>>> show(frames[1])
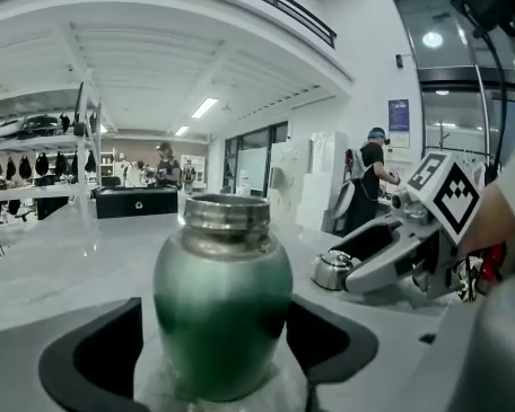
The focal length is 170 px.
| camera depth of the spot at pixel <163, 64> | 195 centimeters |
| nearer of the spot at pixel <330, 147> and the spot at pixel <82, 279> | The spot at pixel <82, 279> |
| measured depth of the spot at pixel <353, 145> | 268 centimeters |
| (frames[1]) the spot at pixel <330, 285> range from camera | 20 centimeters |
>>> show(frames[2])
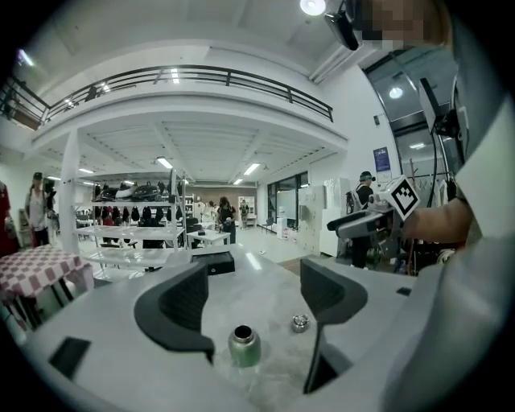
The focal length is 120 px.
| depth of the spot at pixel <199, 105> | 130 centimeters |
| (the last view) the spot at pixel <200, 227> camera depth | 291 centimeters |
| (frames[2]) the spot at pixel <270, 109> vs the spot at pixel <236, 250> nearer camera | The spot at pixel <236, 250> |
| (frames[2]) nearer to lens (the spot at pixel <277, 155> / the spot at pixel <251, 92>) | The spot at pixel <251, 92> |
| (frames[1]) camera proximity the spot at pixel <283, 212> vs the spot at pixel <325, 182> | The spot at pixel <325, 182> |
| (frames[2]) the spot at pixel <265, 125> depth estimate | 175 centimeters |
